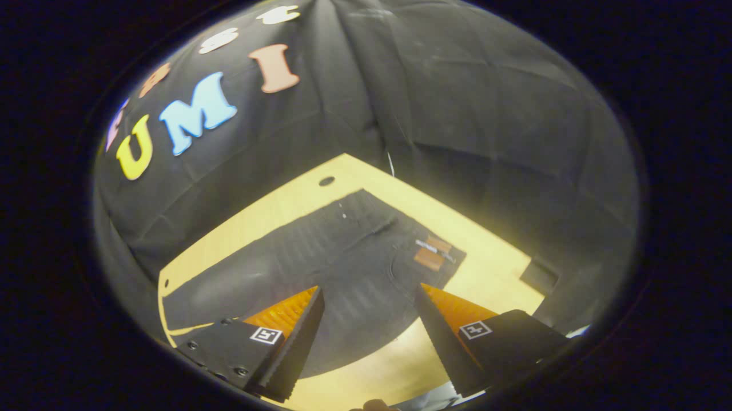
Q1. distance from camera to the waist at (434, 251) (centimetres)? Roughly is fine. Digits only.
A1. 27

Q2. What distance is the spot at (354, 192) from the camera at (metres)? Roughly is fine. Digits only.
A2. 0.46

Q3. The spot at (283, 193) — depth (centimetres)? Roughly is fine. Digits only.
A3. 57

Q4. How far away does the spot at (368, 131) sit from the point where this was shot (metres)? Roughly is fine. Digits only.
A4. 0.79

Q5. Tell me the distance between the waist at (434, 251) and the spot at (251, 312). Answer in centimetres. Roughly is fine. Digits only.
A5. 35

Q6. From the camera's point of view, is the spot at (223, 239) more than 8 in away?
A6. yes

